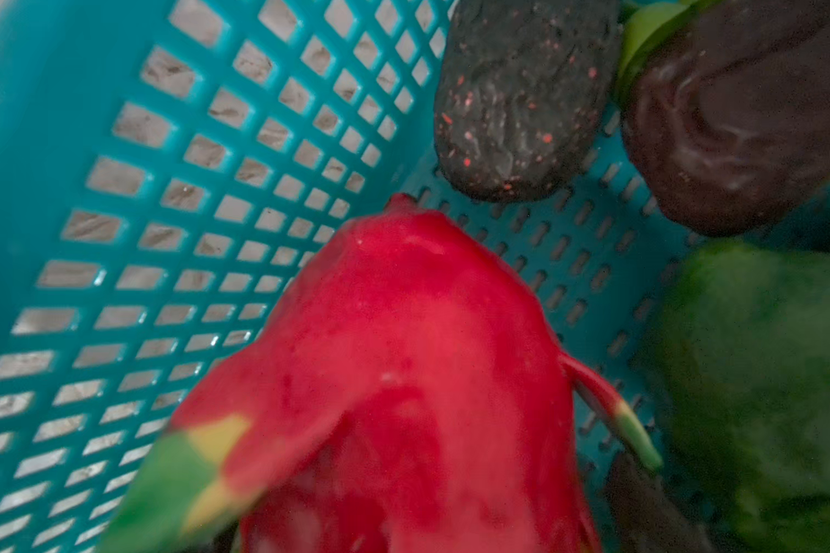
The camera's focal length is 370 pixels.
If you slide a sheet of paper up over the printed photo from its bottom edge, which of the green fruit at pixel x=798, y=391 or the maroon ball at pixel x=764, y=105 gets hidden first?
The green fruit
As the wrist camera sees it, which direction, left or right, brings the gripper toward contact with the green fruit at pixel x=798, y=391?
Right
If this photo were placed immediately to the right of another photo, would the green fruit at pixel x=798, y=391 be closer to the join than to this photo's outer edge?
No
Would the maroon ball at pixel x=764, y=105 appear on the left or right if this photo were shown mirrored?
Left
